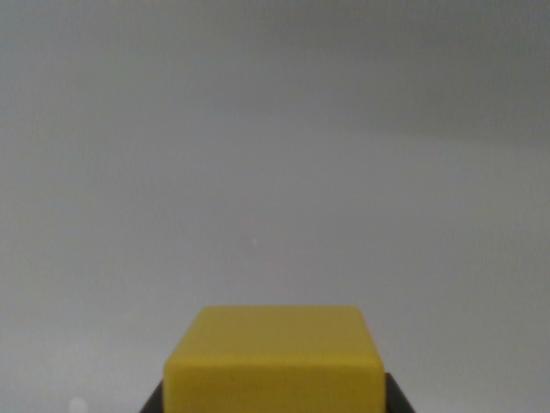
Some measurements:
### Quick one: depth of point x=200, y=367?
The estimated depth of point x=200, y=367 from the camera is 3.9 inches.

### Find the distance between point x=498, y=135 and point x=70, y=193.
Taking depth into account, point x=498, y=135 and point x=70, y=193 are 11.9 inches apart.

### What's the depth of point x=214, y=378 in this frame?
From the viewpoint of this photo, point x=214, y=378 is 3.9 inches away.

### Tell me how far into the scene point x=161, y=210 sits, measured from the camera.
Looking through the camera, point x=161, y=210 is about 14.9 inches away.

